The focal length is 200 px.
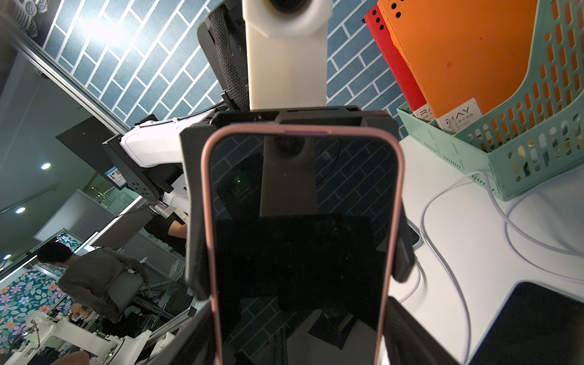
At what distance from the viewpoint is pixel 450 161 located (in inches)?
16.21

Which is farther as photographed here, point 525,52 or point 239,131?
point 525,52

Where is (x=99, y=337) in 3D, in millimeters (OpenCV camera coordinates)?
(-680, 494, 717)

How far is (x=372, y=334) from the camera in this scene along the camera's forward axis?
8.5 cm

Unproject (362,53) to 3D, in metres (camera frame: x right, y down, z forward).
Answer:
(0.189, -0.335, 0.553)

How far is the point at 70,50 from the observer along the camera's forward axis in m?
0.576

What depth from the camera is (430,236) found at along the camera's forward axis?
348 millimetres

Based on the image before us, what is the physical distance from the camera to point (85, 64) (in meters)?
0.590

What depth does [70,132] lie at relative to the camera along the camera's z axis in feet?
2.138

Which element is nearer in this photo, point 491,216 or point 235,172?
point 235,172

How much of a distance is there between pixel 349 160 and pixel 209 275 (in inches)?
2.60

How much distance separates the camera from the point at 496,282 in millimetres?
255

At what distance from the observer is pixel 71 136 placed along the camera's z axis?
654 mm

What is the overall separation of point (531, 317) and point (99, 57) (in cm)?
99.7

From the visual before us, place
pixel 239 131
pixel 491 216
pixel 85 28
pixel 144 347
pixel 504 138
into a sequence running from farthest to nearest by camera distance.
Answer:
pixel 144 347 > pixel 85 28 > pixel 504 138 > pixel 491 216 > pixel 239 131

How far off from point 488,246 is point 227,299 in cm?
36.4

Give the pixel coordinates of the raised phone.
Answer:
[303,252]

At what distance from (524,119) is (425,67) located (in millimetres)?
172
